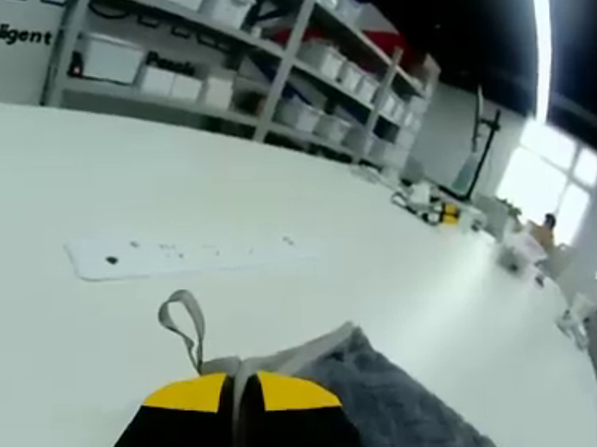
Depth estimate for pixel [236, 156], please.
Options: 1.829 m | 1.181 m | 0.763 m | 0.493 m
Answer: 0.763 m
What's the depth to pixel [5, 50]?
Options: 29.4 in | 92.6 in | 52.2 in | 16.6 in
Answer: 52.2 in
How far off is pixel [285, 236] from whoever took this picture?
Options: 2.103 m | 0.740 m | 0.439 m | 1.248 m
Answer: 0.439 m
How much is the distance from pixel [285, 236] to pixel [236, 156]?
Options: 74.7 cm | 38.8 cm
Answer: 38.8 cm
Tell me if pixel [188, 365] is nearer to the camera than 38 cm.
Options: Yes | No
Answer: Yes
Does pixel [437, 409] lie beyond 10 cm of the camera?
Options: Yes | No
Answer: Yes
